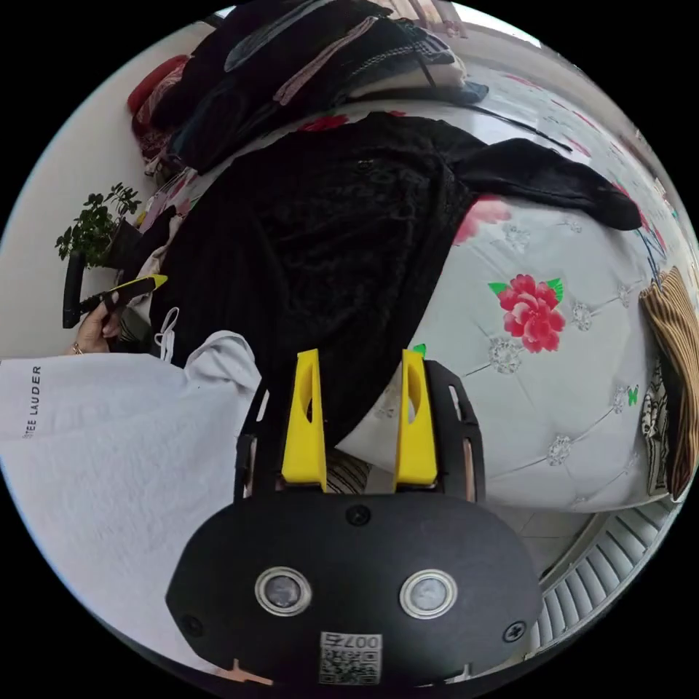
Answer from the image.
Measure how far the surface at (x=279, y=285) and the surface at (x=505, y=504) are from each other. around 37 centimeters
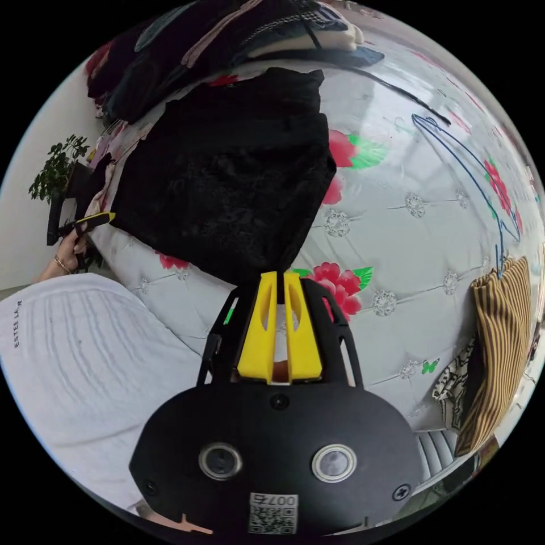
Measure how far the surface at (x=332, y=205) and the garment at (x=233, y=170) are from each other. around 15 centimeters
